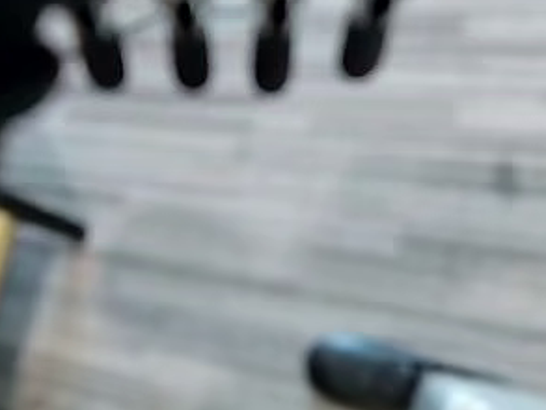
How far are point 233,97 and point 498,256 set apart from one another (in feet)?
1.153

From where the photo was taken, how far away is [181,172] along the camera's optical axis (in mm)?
715

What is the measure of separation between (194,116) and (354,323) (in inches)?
12.62

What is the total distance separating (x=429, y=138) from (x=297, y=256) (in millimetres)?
190

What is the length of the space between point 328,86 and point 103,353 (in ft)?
1.330

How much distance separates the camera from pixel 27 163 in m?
0.791

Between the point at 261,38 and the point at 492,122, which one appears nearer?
the point at 261,38

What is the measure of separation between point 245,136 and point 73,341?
0.317 m

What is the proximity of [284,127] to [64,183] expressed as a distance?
30.4 centimetres

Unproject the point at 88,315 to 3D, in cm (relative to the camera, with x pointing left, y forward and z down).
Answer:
(22.0, 69.7, 13.2)

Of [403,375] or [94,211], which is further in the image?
[94,211]

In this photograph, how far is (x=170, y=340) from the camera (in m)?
0.657

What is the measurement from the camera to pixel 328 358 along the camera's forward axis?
58.5 centimetres

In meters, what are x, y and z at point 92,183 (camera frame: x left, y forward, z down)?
(0.234, 0.749, -0.028)

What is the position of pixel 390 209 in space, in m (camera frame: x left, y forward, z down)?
(-0.124, 0.628, 0.005)

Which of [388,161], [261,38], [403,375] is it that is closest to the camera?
[261,38]

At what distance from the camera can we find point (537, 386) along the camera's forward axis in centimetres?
54.5

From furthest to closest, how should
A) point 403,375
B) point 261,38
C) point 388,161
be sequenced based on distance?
point 388,161 > point 403,375 > point 261,38

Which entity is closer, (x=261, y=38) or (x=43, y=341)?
(x=261, y=38)

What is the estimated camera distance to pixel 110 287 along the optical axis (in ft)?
2.291

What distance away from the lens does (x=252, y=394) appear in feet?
2.018

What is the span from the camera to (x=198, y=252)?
0.678 meters

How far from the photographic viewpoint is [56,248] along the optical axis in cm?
73.8
